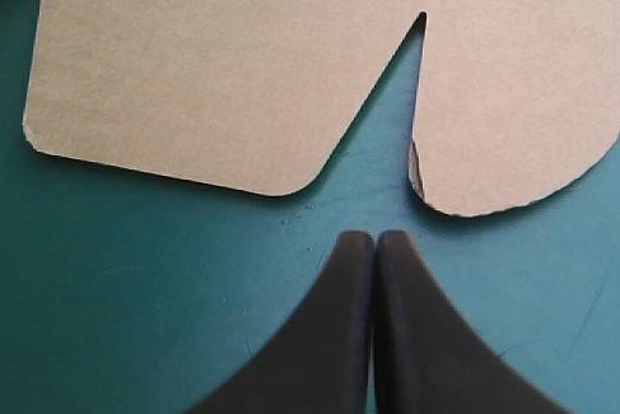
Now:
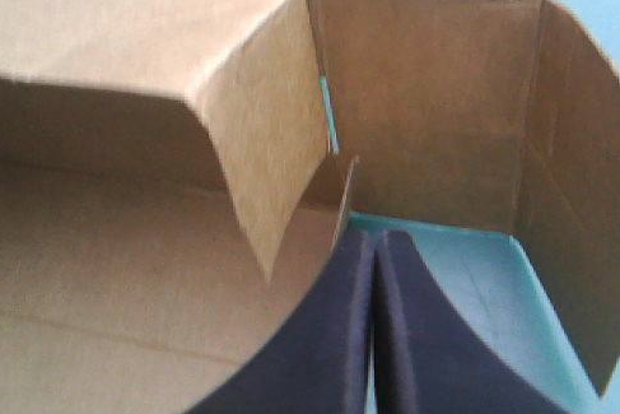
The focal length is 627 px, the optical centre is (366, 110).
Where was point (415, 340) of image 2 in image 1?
on the gripper
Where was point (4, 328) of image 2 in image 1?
out of view
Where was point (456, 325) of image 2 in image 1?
on the gripper
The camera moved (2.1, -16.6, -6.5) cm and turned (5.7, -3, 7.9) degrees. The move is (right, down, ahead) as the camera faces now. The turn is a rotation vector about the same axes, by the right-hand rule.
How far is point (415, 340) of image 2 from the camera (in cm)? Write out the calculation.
Same point in image 1: it moves with the camera, so can't triangulate
Depth ≈ 8.1 cm
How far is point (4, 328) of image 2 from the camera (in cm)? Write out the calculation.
Same point in image 1: out of view, so can't triangulate
Depth ≈ 39.6 cm
